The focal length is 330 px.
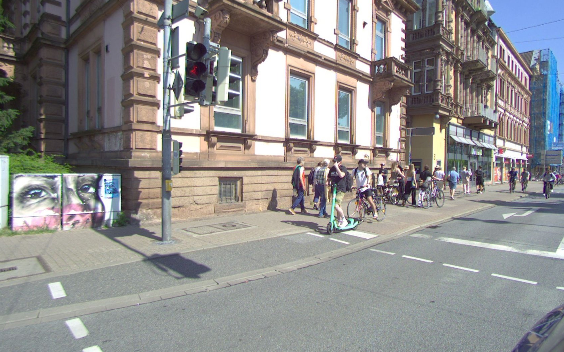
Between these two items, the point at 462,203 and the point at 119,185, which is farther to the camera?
the point at 462,203

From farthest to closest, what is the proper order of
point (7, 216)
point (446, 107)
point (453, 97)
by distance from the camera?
point (453, 97), point (446, 107), point (7, 216)

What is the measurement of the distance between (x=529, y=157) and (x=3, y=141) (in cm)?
6117

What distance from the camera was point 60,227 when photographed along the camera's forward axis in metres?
6.89

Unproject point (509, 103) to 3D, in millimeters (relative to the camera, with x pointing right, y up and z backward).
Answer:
(25832, 7942, -38394)

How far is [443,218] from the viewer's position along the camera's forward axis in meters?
10.2

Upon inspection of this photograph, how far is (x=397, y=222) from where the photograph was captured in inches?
366

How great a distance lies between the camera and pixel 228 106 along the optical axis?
32.7ft

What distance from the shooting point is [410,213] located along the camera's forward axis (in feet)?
36.5

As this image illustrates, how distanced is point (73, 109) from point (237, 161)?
622 cm

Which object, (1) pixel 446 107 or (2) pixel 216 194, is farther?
(1) pixel 446 107

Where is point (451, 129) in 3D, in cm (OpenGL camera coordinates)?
(1187, 312, -2359)

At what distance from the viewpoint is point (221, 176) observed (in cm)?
961

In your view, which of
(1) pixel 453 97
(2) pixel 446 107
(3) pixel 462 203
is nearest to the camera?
(3) pixel 462 203

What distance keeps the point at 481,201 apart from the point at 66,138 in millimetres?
17513

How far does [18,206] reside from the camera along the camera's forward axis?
21.0 ft

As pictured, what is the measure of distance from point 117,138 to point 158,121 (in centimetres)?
125

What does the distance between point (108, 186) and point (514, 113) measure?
4772 cm

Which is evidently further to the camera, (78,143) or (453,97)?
(453,97)

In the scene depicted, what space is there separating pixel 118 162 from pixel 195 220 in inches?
91.9

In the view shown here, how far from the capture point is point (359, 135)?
15.2 metres

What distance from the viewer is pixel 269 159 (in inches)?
433

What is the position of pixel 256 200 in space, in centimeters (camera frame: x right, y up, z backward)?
(-83, -76, -1057)
